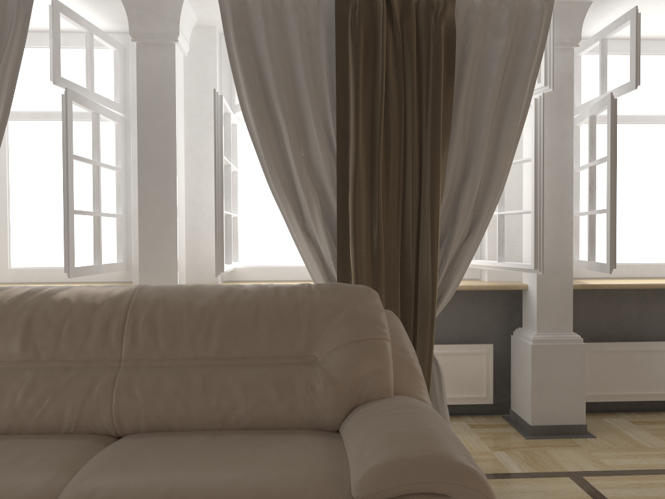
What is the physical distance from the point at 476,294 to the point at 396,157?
1.21 meters

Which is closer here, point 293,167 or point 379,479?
point 379,479

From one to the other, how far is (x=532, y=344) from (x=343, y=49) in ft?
5.90

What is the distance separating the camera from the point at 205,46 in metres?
3.35

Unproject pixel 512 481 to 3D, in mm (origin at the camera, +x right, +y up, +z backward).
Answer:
(789, -1014, -2522)

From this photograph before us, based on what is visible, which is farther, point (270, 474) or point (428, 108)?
point (428, 108)

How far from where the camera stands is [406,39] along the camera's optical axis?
103 inches

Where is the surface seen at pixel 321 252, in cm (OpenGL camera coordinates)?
(-5, -1, -271)

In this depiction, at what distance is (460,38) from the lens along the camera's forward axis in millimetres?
2709

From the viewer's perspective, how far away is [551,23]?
9.56ft

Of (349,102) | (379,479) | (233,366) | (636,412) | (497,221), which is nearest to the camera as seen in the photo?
(379,479)

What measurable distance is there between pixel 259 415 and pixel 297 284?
516 millimetres

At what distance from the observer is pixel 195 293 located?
2.05m

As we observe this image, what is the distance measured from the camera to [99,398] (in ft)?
5.90

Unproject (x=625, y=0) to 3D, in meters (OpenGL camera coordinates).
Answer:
(1.53, 1.30, -3.01)

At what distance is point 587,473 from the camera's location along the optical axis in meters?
2.60

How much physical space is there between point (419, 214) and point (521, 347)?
1.09 m

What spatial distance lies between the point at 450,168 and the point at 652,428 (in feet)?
6.26

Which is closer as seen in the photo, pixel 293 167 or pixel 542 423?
pixel 293 167

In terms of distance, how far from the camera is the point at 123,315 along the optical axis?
194cm

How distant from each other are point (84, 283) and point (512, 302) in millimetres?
2565

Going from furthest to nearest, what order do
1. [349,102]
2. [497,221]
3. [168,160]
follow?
[497,221] > [168,160] > [349,102]

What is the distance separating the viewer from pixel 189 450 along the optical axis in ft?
5.25
